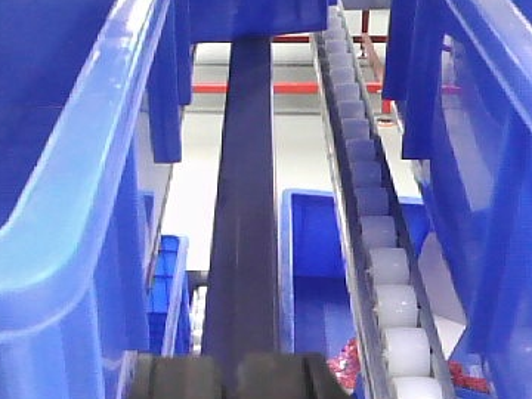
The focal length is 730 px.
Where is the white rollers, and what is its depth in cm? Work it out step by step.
Location: (404, 355)
Opposite edges: (384, 352), (429, 352)
Size in pixels = 429 - 384 = 45 px
Physical size: about 2.3 cm
Depth = focal length * physical size / size in pixels = 730 * 2.3 / 45 = 37.3 cm
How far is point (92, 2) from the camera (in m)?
0.568
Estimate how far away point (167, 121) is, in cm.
48.5
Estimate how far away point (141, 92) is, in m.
0.256
